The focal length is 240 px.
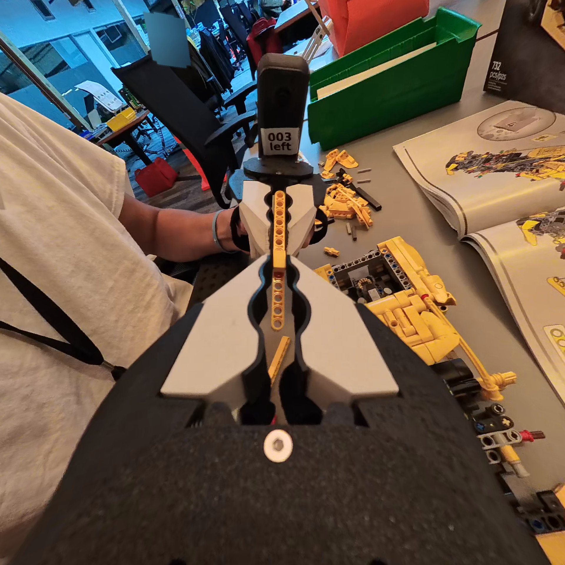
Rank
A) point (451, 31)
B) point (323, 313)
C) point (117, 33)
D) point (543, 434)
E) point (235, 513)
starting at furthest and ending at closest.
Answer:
point (117, 33), point (451, 31), point (543, 434), point (323, 313), point (235, 513)

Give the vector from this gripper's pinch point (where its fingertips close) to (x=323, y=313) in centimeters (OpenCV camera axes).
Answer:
(1.7, 2.7, -6.2)

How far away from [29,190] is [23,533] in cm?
31.4

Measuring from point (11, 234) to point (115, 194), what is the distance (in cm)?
16.5

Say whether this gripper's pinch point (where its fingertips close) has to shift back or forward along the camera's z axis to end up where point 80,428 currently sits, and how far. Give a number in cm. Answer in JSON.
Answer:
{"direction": "forward", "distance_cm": 9.3}

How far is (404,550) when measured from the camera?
0.037 metres

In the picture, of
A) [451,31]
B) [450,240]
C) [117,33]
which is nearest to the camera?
[450,240]

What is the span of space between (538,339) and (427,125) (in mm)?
423

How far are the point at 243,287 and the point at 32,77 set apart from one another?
6216 millimetres

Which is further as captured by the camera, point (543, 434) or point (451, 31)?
point (451, 31)

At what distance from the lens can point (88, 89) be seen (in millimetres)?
2984

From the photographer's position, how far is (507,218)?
0.255m

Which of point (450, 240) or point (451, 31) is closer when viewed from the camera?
point (450, 240)

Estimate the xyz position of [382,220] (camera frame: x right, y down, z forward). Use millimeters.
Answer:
(148, -91, 350)

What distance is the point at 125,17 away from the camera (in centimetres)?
461.5

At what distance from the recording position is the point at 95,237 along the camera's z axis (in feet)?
0.955

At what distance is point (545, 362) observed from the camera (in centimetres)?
18.9

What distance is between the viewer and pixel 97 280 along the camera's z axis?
0.937 ft

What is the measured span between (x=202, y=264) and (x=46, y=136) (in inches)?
9.84

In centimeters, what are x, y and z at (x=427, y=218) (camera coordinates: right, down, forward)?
(19.6, -8.7, 32.0)

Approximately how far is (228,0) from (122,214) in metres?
6.861

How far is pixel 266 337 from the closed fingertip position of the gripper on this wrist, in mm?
182

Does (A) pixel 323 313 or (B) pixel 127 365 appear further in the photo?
(B) pixel 127 365

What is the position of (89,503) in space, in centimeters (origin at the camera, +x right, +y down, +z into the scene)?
(-3.4, 3.9, 4.2)

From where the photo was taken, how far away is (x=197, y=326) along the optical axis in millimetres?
85

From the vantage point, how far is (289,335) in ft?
0.983

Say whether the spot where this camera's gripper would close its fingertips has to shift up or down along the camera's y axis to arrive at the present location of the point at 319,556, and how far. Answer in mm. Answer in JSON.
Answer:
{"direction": "down", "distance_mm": 58}
